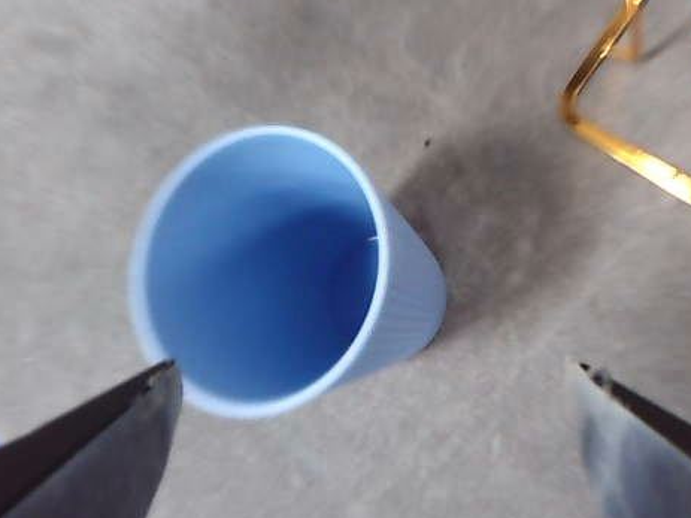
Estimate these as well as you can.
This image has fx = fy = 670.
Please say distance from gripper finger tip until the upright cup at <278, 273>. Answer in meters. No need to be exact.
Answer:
0.15
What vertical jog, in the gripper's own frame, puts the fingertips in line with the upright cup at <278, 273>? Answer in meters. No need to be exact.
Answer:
0.03 down
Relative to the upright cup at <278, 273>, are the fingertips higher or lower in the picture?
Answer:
lower
